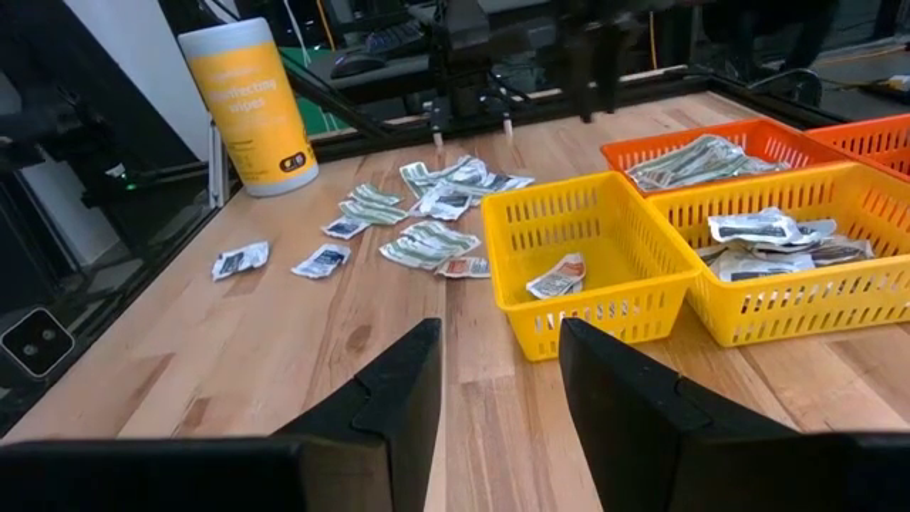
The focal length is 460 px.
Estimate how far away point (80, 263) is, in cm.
258.7
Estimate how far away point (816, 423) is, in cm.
22.2
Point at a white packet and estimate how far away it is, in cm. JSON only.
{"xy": [248, 258], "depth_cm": 47.7}
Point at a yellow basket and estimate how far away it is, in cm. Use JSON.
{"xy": [586, 215], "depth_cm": 38.5}
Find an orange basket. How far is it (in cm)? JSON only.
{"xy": [769, 141], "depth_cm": 40.2}
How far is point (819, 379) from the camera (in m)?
0.243
